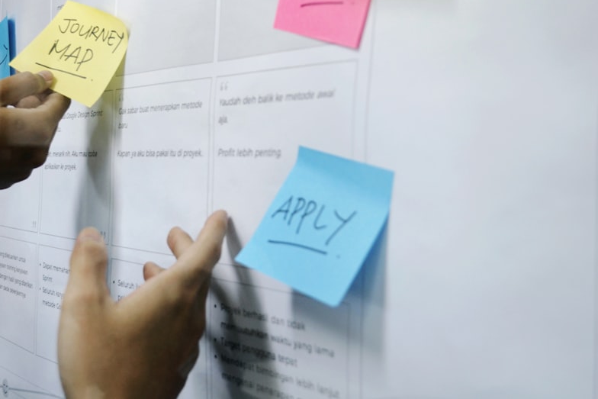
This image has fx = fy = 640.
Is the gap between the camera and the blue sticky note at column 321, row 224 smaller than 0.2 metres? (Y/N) N
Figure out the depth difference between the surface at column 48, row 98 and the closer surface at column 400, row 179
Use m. 0.183 metres
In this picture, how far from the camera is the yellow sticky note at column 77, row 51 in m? 0.485 metres
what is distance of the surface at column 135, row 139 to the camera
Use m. 0.446 metres
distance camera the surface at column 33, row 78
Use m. 0.497 metres
